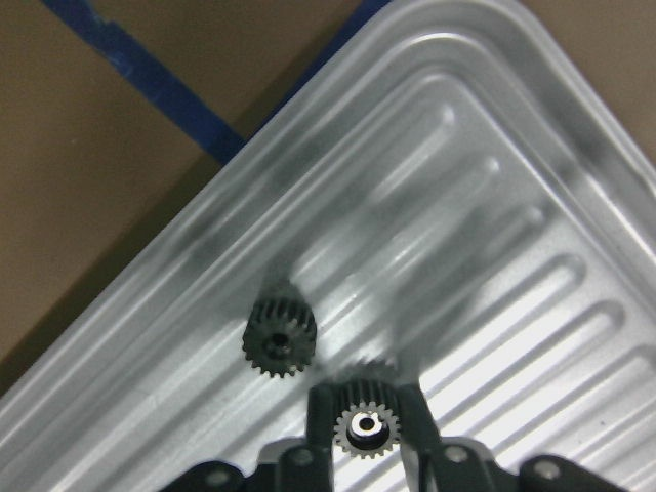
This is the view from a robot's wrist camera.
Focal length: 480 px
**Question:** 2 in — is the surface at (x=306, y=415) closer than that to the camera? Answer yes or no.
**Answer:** no

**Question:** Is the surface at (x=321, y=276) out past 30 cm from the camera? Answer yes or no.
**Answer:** no

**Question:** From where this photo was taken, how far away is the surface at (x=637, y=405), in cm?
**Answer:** 14.9 cm or so.

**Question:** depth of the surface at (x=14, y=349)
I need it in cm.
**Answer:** 15.2 cm from the camera.

